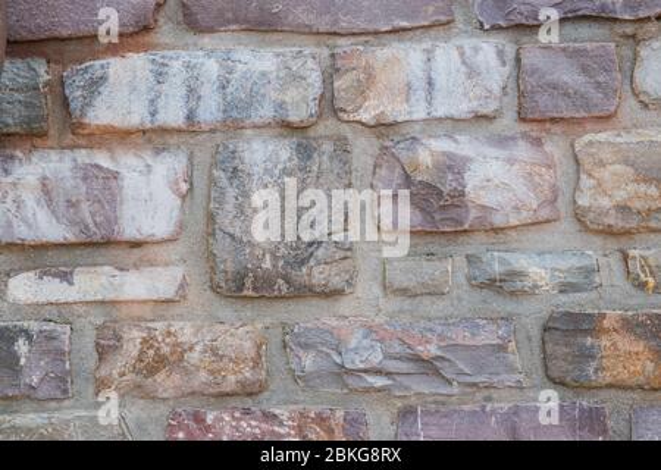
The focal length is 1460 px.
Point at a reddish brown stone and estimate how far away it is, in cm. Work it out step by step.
Pixel: (266, 425)
Opposite edges: (168, 425), (366, 425)
Apparent size = 366 − 168 = 198 px
Physical size ≈ 27.9 cm
Distance = focal length × physical size / apparent size = 1460 × 27.9 / 198 = 205.7 cm
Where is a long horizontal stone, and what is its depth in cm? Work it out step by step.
Pixel: (194, 90)
Opposite edges: (68, 96), (320, 84)
Apparent size = √((320 − 68)² + (96 − 84)²) = 252 px
Physical size ≈ 35.6 cm
Distance = focal length × physical size / apparent size = 1460 × 35.6 / 252 = 206.3 cm
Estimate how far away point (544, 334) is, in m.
2.047
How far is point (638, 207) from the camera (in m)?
2.042
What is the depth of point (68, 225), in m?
2.050
